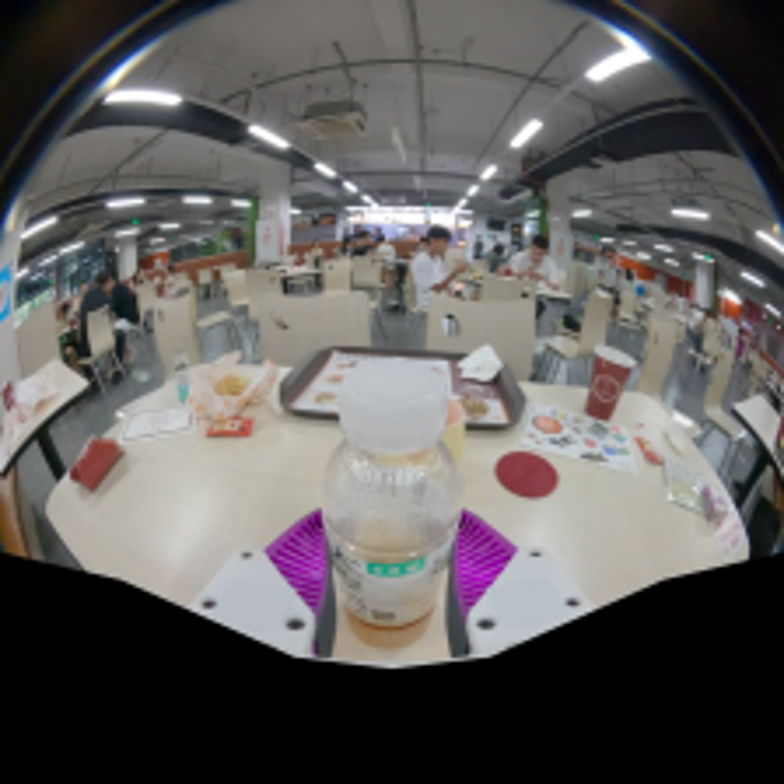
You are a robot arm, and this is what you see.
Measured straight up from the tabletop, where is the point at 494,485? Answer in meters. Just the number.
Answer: 0.000
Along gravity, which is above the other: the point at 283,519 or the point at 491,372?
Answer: point at 491,372
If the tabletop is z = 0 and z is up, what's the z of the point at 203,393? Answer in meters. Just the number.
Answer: 0.052
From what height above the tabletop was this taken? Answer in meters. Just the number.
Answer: 0.262
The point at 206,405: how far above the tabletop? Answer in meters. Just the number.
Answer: 0.033
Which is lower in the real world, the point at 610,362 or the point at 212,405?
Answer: point at 212,405
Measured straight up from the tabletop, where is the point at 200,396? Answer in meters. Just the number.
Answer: 0.048
